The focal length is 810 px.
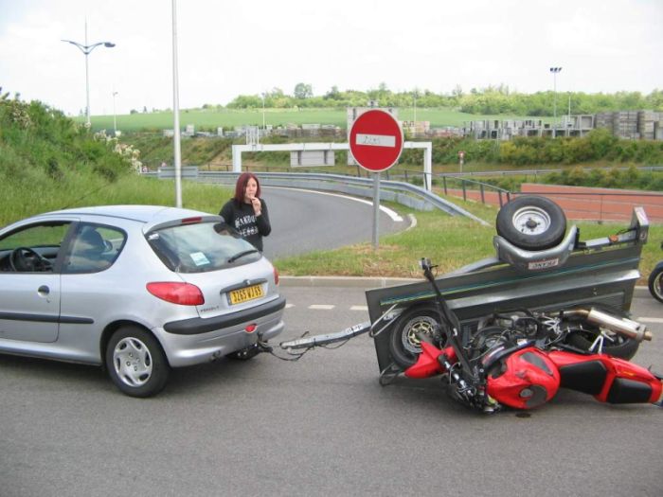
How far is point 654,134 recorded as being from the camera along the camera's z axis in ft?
239

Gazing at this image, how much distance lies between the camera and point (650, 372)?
5664 mm

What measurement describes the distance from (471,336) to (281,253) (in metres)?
8.63

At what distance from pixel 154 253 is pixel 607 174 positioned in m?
48.1

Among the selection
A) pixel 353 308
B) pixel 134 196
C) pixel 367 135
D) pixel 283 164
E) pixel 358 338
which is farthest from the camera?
pixel 283 164

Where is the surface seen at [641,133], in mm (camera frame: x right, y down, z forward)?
(28475, -10607, 74438)

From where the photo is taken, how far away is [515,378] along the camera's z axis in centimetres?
546

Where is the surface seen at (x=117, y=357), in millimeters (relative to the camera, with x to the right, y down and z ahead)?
(-1669, 851, 6336)

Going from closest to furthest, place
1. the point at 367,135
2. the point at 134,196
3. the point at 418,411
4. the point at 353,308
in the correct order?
1. the point at 418,411
2. the point at 353,308
3. the point at 367,135
4. the point at 134,196

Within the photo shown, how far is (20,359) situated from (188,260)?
2.26m

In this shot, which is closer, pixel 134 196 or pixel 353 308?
pixel 353 308

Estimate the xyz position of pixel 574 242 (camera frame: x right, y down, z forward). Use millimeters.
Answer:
(1827, -43, 6098)

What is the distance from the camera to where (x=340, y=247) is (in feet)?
46.9

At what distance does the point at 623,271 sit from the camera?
20.6ft

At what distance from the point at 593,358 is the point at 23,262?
476 centimetres

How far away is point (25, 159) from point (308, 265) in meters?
13.5

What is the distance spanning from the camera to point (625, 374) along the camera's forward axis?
556 centimetres

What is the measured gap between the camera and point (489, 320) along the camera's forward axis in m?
6.18

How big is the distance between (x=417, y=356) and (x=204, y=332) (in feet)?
5.43

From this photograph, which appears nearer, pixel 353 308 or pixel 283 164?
pixel 353 308

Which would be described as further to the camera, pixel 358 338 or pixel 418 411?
pixel 358 338

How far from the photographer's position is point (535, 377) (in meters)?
5.46

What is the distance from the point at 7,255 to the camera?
284 inches
